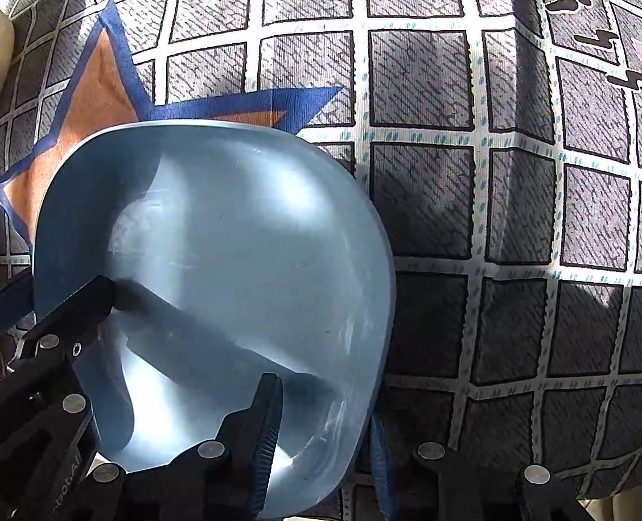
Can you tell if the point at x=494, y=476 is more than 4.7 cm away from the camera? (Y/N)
Y.
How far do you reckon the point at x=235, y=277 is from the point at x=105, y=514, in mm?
98 mm.
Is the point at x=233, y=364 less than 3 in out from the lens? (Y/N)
N.
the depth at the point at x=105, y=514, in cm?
4.6 cm.
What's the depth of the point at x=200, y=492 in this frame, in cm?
5.9 cm.
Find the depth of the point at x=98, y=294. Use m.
0.139 m.
